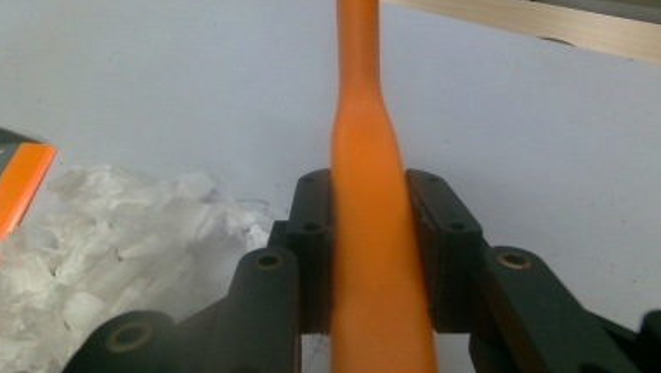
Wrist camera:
Q: Say which is nearer to the lens: pixel [590, 66] or pixel [316, 318].
a. pixel [590, 66]
b. pixel [316, 318]
A: b.
Q: Pixel [462, 299] and pixel [597, 59]: which is further from the camera?
a. pixel [597, 59]
b. pixel [462, 299]
A: a.
Q: Please give distance of pixel [590, 66] from pixel [170, 283].
a. 54.0 cm
b. 28.2 cm
A: b.
